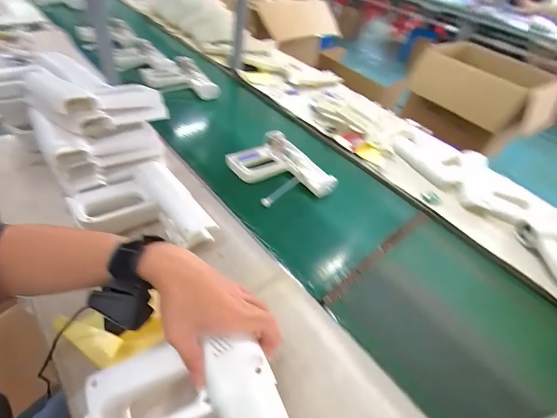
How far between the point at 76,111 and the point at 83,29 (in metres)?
0.91

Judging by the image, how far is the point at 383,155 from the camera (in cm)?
85.7

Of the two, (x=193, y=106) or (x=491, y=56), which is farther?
(x=491, y=56)

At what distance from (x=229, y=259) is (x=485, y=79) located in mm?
1249

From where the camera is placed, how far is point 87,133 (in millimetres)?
532

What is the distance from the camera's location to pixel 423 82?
1.25 metres

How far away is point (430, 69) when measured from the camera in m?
1.19

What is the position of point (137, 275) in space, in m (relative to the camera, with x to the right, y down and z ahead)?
(-0.146, 0.069, 0.304)

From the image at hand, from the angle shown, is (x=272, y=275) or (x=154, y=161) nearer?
(x=272, y=275)

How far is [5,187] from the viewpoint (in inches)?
22.71

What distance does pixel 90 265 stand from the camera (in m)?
0.35

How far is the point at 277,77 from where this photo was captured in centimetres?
110.7

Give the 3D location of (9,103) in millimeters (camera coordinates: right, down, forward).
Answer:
(-531, -208, 576)

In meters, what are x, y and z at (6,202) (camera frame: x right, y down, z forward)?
(-0.532, -0.012, 0.571)

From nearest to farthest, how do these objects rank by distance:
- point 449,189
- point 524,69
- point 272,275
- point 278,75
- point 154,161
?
1. point 272,275
2. point 154,161
3. point 449,189
4. point 278,75
5. point 524,69

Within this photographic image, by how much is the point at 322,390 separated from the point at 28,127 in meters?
0.71

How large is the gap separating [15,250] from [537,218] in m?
1.07

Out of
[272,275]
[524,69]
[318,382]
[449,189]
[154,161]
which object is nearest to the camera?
[318,382]

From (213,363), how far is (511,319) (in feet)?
1.98

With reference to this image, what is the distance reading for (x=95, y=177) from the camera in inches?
21.03

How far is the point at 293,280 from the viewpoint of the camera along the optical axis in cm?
51.1

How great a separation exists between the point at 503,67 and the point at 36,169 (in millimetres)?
1788

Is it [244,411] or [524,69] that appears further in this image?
[524,69]
